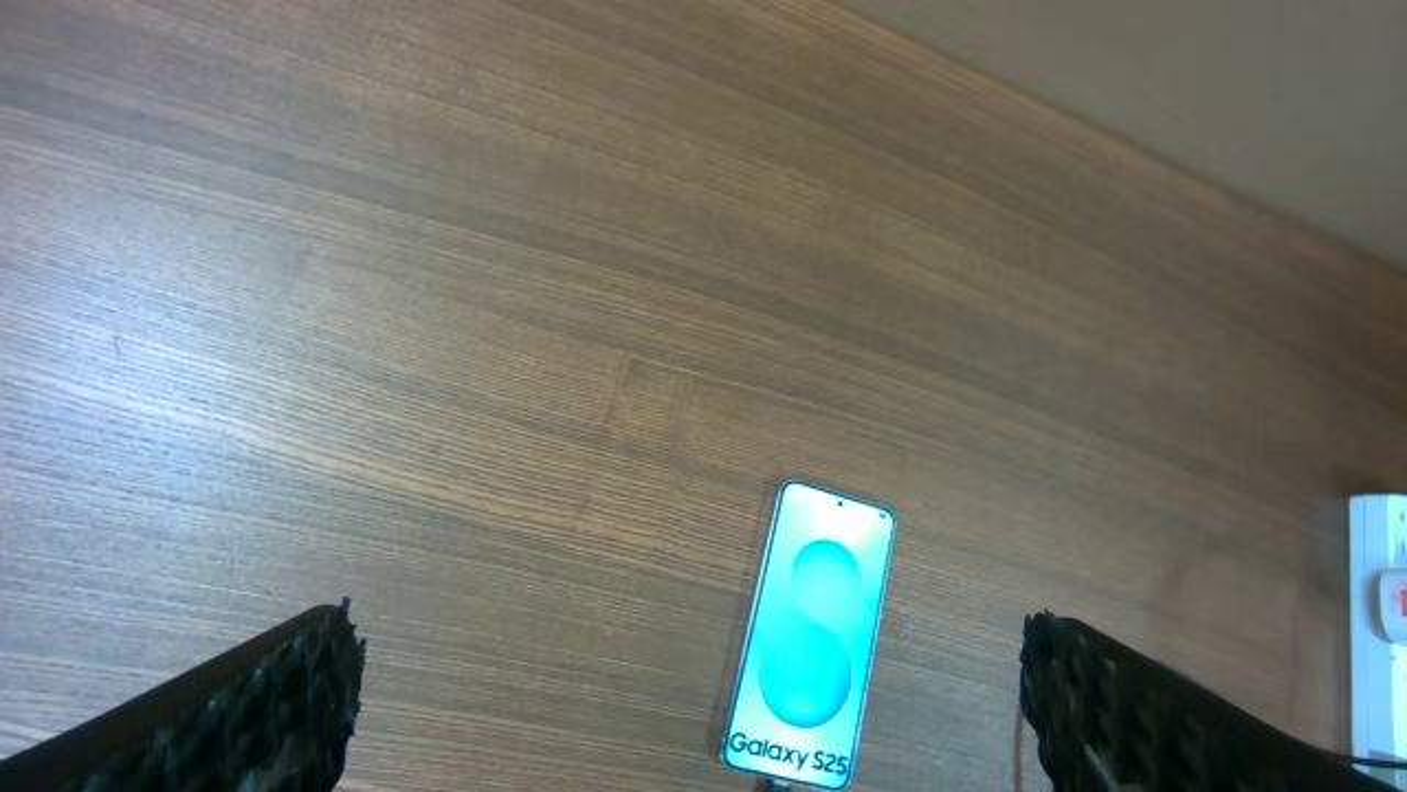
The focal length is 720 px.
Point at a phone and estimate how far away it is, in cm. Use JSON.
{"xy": [823, 581], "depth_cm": 37.9}
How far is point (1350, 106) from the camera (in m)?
0.472
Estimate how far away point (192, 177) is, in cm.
34.1
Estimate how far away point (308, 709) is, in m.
0.084
